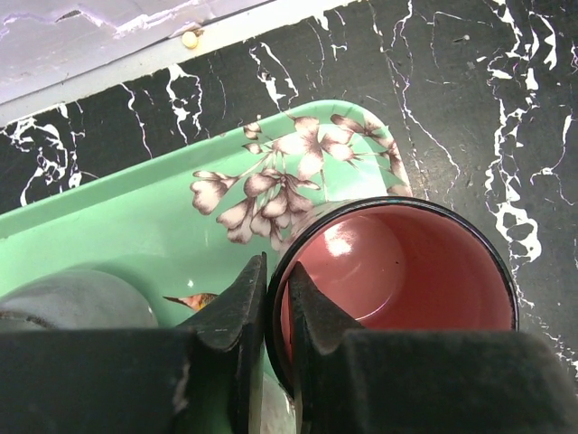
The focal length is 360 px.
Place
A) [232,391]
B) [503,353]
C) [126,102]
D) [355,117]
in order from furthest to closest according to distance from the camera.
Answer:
[126,102] → [355,117] → [232,391] → [503,353]

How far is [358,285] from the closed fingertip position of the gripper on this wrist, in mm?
58

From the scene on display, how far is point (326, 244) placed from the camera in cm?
18.7

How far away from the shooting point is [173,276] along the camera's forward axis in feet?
0.797

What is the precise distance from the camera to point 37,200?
9.88 inches

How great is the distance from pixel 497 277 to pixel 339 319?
7.4 centimetres

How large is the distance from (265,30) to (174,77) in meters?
0.070

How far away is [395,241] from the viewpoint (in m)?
0.179

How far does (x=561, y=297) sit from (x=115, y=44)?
0.349 m

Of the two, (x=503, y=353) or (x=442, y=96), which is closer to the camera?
(x=503, y=353)

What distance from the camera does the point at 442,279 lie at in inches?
5.99

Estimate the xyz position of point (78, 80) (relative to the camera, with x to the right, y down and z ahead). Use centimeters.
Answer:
(-14.5, -9.9, 24.8)

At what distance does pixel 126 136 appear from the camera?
0.246 m

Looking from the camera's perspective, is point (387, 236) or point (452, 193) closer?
point (387, 236)

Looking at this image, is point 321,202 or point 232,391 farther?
point 321,202

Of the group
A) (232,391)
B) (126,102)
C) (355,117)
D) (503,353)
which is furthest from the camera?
(126,102)

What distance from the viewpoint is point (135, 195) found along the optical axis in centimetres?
24.2

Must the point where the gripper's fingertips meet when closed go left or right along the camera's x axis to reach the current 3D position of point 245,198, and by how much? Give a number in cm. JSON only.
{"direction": "left", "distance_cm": 2.3}

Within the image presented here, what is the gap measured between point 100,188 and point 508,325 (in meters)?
0.235

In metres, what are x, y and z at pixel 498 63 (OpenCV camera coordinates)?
(0.142, -0.102, 0.231)

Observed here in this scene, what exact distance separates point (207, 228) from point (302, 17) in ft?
0.511

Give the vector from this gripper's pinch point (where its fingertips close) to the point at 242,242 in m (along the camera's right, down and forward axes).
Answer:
(-0.025, -0.003, 0.090)

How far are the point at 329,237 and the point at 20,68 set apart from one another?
236mm

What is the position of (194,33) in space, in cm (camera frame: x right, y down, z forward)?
(-6.2, -13.1, 24.8)

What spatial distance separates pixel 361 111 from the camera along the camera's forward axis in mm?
217

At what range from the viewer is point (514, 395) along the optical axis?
1.18 inches

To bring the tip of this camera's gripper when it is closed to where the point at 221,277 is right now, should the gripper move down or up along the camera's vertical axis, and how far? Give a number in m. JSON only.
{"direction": "down", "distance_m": 0.020}
